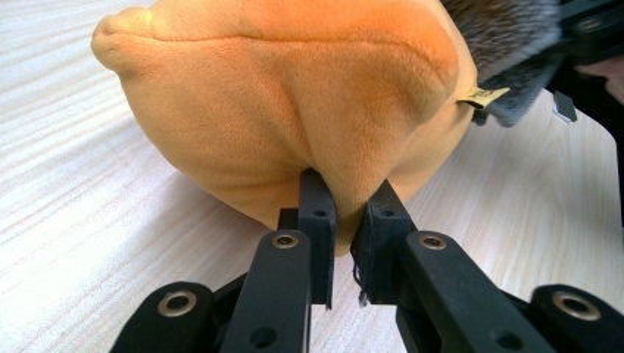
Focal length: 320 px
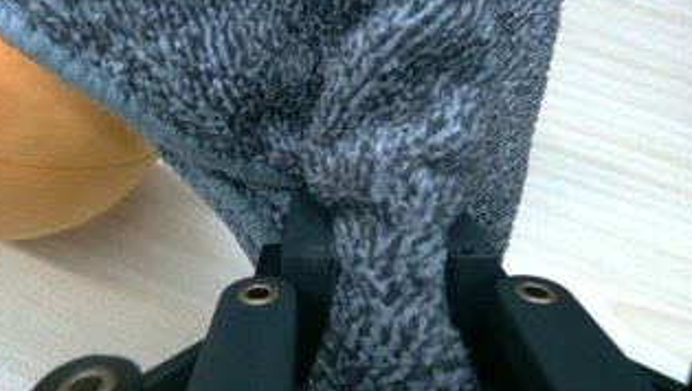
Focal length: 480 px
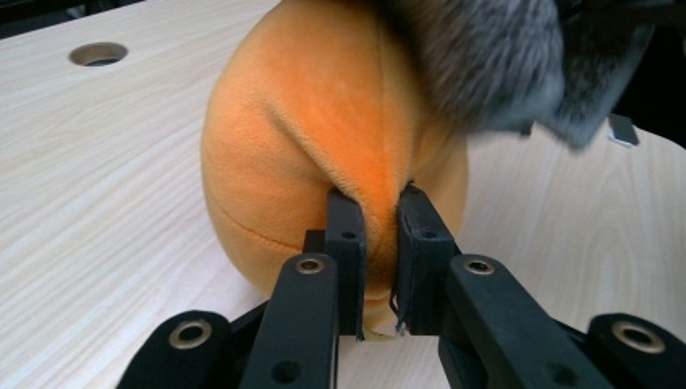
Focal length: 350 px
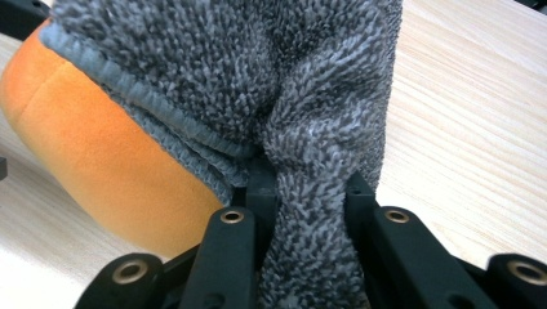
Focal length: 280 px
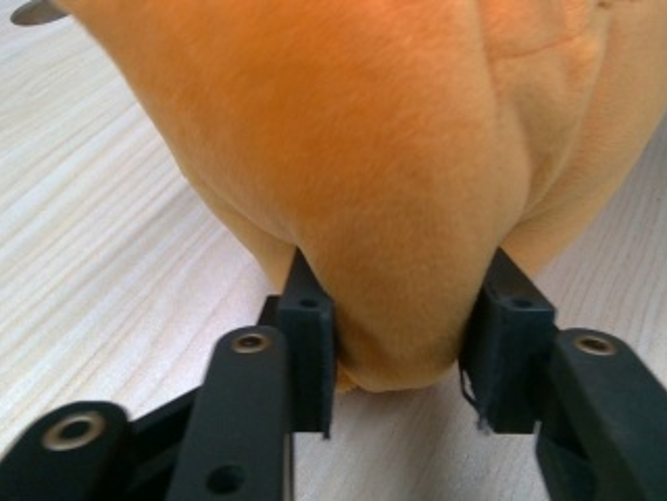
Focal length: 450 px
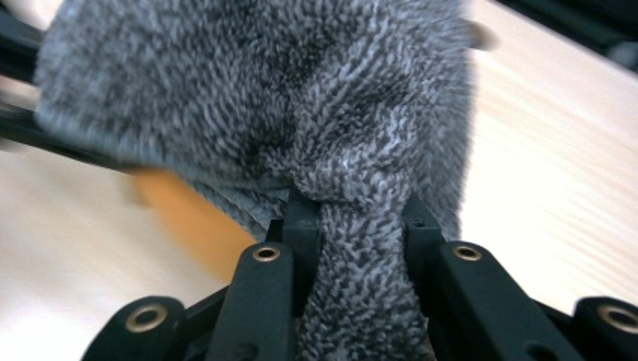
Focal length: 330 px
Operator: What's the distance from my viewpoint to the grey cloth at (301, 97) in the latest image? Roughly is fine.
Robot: 8 cm from the camera.
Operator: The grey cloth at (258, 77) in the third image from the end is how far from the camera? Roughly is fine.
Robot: 8 cm, roughly.
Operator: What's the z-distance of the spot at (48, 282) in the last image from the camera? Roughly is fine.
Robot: Looks like 19 cm.
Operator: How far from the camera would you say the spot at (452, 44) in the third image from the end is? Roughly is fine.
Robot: 29 cm.
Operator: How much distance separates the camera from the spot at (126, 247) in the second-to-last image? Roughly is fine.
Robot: About 17 cm from the camera.
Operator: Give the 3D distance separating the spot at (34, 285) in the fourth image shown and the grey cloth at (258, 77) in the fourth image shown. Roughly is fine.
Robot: ~16 cm
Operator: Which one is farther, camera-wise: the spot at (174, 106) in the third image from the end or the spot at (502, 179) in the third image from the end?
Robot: It would be the spot at (502, 179) in the third image from the end.
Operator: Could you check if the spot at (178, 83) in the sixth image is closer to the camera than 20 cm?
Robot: Yes.
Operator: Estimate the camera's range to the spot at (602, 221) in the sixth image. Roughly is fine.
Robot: It's roughly 27 cm from the lens.
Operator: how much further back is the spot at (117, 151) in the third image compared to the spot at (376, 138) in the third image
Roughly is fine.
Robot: by 16 cm
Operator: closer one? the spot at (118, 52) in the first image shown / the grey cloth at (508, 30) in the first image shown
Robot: The spot at (118, 52) in the first image shown is nearer.
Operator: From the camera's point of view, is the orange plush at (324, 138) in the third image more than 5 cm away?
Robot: Yes.
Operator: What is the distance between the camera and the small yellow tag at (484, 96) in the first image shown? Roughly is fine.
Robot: 10 cm.
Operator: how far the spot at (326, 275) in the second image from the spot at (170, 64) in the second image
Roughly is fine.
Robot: 4 cm
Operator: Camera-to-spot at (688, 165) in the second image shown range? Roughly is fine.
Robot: It's roughly 25 cm from the lens.
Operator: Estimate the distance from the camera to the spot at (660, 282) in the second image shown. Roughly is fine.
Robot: Maybe 22 cm.
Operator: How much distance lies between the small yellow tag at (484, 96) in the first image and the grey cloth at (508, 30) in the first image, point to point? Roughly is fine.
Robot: About 8 cm.
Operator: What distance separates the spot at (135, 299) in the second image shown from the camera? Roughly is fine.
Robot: The camera is 19 cm from the spot at (135, 299) in the second image shown.
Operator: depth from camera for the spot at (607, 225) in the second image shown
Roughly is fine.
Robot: Roughly 23 cm.
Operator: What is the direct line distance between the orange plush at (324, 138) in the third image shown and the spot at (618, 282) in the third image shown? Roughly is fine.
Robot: About 23 cm, straight-line.
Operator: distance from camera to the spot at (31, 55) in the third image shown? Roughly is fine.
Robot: About 32 cm.
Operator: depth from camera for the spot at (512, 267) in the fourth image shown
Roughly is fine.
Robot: Roughly 6 cm.
